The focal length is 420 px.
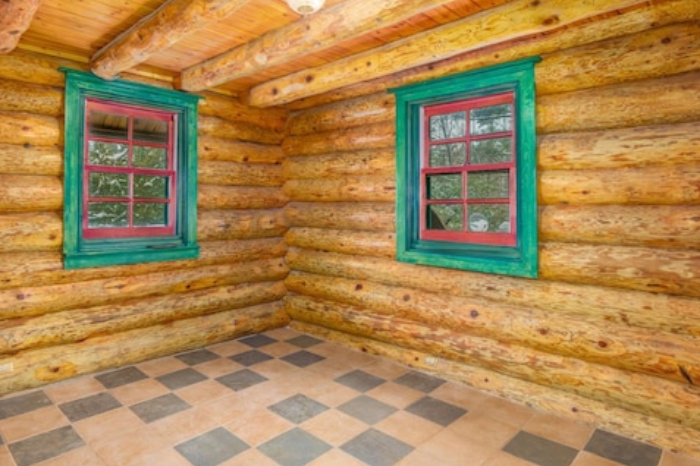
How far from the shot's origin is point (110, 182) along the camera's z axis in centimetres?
758

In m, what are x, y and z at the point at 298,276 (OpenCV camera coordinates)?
(-0.73, 0.59, 5.82)

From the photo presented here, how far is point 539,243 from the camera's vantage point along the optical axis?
377 centimetres

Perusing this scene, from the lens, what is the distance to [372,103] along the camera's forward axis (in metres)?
4.87

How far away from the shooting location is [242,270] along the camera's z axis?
5.44 meters

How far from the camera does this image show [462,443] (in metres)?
3.22

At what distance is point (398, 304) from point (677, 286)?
93.0 inches

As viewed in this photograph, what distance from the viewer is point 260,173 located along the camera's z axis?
565 cm

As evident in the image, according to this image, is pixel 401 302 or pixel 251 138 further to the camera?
pixel 251 138

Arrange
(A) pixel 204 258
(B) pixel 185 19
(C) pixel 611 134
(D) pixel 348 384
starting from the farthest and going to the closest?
(A) pixel 204 258 > (D) pixel 348 384 > (C) pixel 611 134 > (B) pixel 185 19

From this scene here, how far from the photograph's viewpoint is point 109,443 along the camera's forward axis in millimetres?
2972

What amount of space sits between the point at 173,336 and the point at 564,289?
4035 mm

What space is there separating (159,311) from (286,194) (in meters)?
2.31

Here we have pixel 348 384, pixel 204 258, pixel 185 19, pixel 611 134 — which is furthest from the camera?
pixel 204 258

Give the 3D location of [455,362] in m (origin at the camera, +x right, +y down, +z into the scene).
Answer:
(1.02, 1.27, 4.28)

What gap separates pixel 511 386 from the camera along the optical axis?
12.9 ft

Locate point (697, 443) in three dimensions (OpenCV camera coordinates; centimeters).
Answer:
(237, 144, 315)

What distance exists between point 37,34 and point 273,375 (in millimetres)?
3864

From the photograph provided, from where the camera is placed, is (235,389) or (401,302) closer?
(235,389)

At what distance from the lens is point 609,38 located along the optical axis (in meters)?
3.40

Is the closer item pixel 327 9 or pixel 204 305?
pixel 327 9

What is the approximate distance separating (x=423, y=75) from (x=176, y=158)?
9.71 feet

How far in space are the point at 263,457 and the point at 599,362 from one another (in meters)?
2.67
